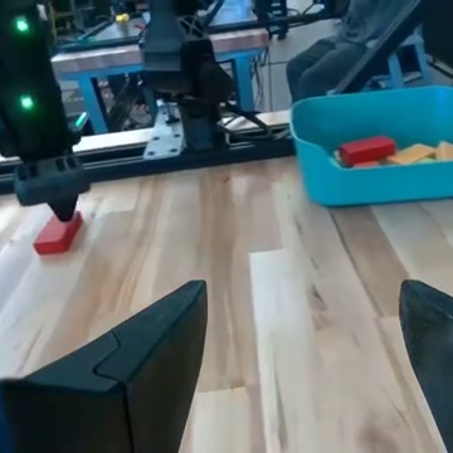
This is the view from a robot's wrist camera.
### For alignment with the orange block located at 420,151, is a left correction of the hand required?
No.

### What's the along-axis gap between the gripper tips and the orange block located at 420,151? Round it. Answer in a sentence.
The forward offset of the orange block located at 420,151 from the gripper's fingertips along the gripper's pointing direction is 39 cm.

